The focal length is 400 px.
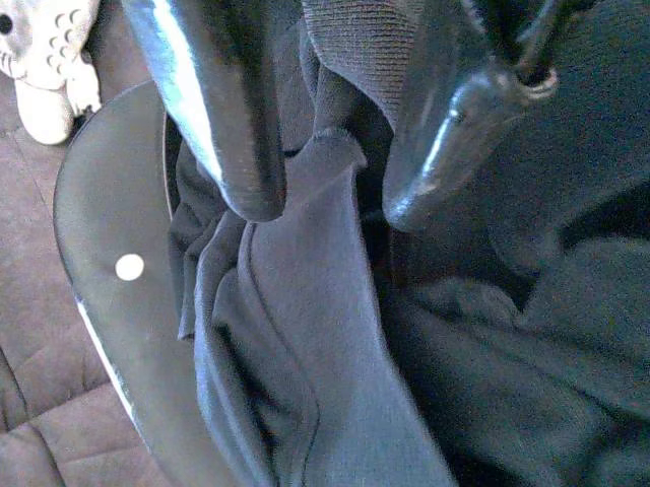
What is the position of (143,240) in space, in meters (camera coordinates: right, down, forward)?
(-0.125, -0.007, 0.276)

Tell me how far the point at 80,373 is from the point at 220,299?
64.9cm

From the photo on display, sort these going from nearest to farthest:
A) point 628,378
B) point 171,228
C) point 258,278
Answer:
point 628,378
point 258,278
point 171,228

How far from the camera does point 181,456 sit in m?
0.254

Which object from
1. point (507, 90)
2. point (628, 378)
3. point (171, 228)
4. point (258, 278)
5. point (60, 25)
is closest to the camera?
point (507, 90)

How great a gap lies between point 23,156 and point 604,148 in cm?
81.5

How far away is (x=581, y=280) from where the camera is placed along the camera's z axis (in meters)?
0.082

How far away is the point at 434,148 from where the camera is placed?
0.215 ft

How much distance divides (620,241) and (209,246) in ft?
0.410

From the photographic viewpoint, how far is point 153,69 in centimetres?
5.2

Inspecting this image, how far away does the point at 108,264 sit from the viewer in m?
0.274

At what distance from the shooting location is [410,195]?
0.078m

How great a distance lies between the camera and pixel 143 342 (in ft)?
0.876

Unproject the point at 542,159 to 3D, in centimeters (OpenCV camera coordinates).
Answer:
(5.1, -2.1, 9.4)

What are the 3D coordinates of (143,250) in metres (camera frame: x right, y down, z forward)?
(-0.125, 0.000, 0.276)

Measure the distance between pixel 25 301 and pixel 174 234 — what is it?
554mm

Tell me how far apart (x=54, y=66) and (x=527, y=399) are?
2.199 ft

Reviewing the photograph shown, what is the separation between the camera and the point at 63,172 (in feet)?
0.904

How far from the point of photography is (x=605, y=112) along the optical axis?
8.6 centimetres

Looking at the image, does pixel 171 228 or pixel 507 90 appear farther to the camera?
pixel 171 228

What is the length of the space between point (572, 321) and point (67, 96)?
0.696 metres

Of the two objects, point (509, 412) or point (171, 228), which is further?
point (171, 228)

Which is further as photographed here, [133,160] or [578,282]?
[133,160]
